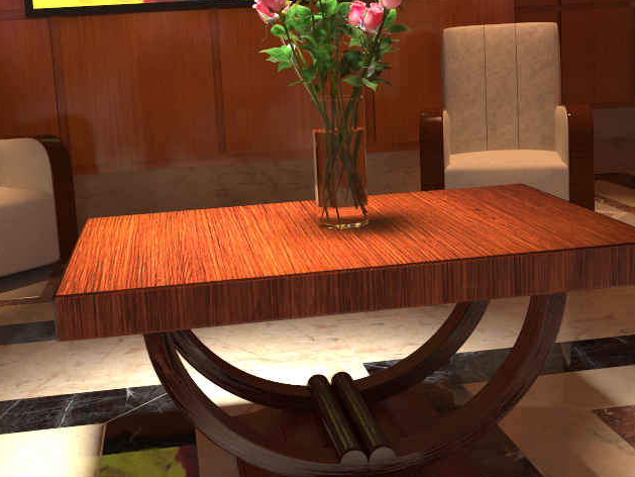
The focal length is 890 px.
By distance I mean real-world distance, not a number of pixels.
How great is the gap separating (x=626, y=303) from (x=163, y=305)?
201cm

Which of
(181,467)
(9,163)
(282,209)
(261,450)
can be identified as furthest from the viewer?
(9,163)

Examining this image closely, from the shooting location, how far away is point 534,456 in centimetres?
207

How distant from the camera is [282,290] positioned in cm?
164

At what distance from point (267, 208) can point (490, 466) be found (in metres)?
0.80

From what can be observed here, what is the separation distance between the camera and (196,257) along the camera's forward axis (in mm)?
1801

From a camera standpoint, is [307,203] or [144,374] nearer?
[307,203]

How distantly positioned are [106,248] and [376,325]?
1290mm

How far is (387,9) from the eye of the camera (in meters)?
1.80

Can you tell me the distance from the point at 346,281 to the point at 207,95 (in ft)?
10.1

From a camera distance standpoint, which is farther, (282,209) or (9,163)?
(9,163)

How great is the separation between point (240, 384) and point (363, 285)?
66cm

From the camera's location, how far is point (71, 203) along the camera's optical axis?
389 centimetres

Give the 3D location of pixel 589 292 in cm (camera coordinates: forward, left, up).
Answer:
(326, -97, -19)

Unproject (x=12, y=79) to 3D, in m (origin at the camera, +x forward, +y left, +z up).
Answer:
(4.38, 1.53, 0.79)

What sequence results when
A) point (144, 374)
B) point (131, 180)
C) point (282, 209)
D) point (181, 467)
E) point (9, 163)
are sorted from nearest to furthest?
point (181, 467) < point (282, 209) < point (144, 374) < point (9, 163) < point (131, 180)

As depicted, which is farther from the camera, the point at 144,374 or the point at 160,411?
the point at 144,374

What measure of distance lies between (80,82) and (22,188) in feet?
2.51

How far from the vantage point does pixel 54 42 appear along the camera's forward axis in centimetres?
440

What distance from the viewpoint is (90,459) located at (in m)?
2.15

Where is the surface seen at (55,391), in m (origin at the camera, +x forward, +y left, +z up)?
(2.57, 0.75, -0.44)

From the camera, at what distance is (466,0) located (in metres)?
4.69

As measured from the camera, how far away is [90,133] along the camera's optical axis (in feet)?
14.8
